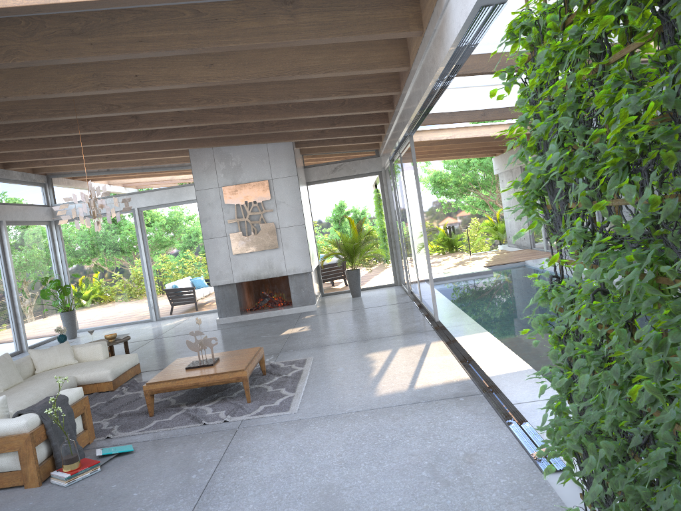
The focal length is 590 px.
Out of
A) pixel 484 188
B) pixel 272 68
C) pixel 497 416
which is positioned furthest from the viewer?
pixel 484 188

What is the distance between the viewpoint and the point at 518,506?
3166 millimetres

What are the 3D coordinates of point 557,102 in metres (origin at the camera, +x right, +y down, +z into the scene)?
(0.79, -0.56, 2.16)

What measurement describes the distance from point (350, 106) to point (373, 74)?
4.01 feet

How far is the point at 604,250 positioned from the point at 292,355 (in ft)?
20.2

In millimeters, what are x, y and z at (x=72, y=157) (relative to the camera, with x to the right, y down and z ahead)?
(-5034, -1845, 11092)

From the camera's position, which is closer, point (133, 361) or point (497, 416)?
point (497, 416)

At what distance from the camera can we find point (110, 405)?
6.58 m

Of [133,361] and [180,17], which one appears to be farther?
[133,361]

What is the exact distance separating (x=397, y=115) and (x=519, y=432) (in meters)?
5.22

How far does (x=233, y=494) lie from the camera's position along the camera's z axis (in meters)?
3.84

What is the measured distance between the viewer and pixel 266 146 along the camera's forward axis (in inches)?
454

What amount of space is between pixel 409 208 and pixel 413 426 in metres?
5.86

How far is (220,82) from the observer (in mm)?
6224

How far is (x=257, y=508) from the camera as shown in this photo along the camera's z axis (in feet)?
11.8

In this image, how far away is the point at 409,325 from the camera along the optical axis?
8.71 meters

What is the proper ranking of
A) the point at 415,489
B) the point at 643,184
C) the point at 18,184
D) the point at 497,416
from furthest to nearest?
the point at 18,184, the point at 497,416, the point at 415,489, the point at 643,184

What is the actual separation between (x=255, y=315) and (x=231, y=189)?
2520 millimetres

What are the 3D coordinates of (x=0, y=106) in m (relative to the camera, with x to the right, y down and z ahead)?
(-4.29, -1.88, 7.44)

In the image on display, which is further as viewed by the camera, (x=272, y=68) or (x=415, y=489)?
(x=272, y=68)

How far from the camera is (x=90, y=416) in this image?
540cm

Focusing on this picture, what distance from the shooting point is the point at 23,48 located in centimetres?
506

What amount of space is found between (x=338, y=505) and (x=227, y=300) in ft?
28.5
